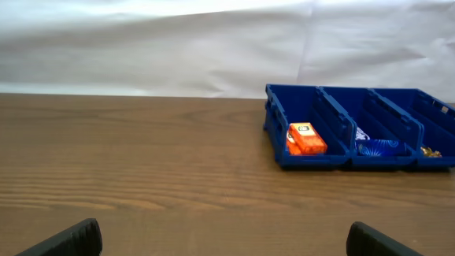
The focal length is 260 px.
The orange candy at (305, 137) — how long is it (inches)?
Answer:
2.4
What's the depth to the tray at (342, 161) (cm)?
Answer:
36.9
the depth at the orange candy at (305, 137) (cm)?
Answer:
38.5
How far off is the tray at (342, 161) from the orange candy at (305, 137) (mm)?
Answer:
63
